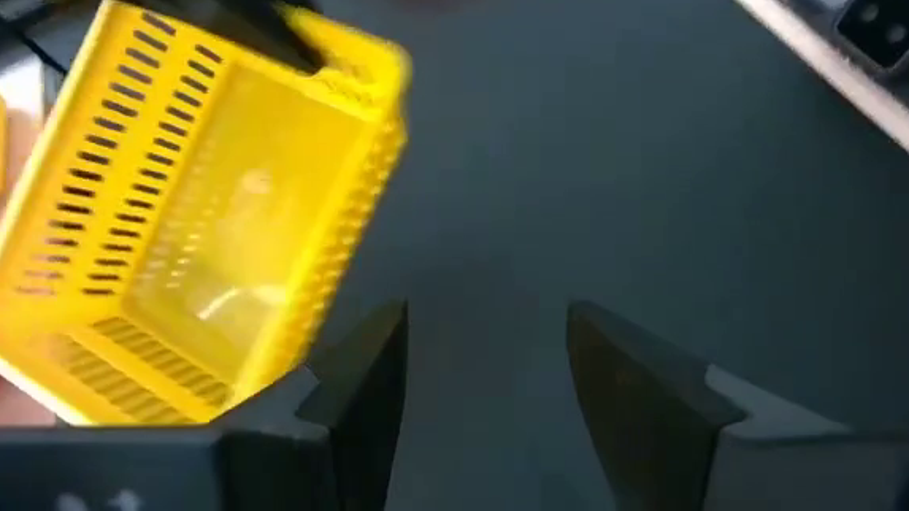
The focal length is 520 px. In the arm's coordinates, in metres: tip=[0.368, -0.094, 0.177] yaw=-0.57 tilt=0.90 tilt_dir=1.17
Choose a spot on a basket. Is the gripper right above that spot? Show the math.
Basket: at (184, 210)
Going straight down, the gripper lands at: (537, 440)
Offset right in the image ≈ -0.138 m
Offset up in the image ≈ 0.082 m
Image right, in the arm's axes = (cos(yaw), sin(yaw)) = (cos(-0.57), sin(-0.57)) = (0.842, -0.540)
Image up, in the arm's axes = (-sin(yaw), cos(yaw)) = (0.540, 0.842)
Move = offset right × image right + offset up × image up = -0.138 × (0.842, -0.540) + 0.082 × (0.540, 0.842) = (-0.072, 0.144) m
Goal = tip + move = (0.368, -0.094) + (-0.072, 0.144) = (0.296, 0.050) m
Distance to move = √((-0.072)² + 0.144²) = 0.161 m
Lined up (within 0.02 m)? 0.161 ≥ 0.02, so no
